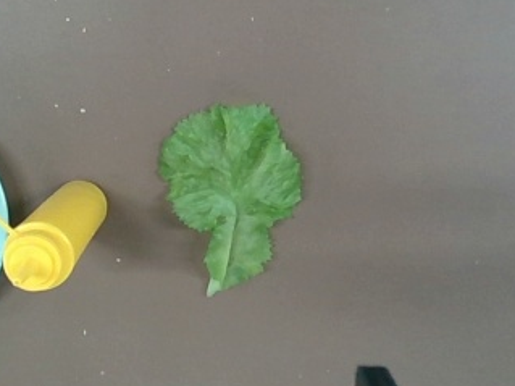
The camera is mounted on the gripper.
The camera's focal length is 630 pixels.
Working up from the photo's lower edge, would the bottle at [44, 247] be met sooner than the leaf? yes
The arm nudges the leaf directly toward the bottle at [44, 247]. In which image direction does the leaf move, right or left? left
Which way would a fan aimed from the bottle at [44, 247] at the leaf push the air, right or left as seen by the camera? right
